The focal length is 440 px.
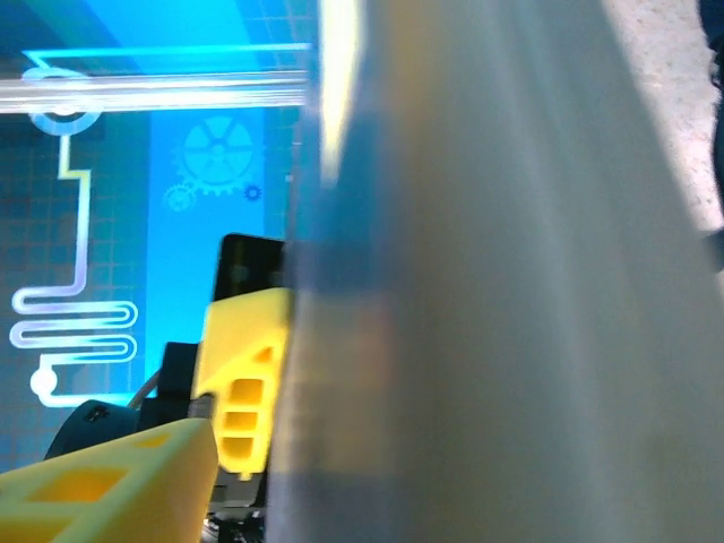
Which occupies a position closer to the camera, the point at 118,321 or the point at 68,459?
the point at 68,459

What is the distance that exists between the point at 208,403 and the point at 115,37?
0.718 metres

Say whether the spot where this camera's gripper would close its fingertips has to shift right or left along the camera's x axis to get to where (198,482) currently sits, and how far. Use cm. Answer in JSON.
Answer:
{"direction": "left", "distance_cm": 3.3}

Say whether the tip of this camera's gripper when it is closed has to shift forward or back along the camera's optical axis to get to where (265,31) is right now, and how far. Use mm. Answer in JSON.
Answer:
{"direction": "forward", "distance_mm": 542}

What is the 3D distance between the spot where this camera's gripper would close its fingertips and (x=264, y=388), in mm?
53

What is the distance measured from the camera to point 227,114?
74.3 cm

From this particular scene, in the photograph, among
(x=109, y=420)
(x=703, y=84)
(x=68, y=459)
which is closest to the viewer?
(x=68, y=459)

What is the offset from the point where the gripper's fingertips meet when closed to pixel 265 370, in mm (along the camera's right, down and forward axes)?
(-31, -6, 40)

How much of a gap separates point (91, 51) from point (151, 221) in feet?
0.878

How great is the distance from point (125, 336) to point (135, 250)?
136 millimetres

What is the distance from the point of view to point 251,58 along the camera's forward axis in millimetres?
694

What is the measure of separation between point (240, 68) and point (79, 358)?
524 millimetres

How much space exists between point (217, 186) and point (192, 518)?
2.320 feet

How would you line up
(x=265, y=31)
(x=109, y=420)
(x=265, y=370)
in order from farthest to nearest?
(x=265, y=31)
(x=109, y=420)
(x=265, y=370)

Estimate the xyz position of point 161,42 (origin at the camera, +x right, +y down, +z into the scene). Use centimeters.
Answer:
(-30.2, -34.9, 65.5)

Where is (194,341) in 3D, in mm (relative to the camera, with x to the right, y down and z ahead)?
(-267, 102, 694)

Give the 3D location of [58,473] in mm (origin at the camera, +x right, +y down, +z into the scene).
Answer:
(-48, 31, 68)

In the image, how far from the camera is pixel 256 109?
747 mm

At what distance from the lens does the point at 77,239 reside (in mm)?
700

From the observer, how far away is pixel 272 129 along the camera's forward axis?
74.6cm

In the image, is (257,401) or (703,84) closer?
(257,401)

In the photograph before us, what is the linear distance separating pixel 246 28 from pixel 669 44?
52.8cm

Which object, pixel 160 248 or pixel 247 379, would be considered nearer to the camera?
pixel 247 379

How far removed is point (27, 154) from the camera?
713 mm

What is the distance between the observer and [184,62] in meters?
0.700

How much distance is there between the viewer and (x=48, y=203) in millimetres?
705

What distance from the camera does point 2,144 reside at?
71.4 centimetres
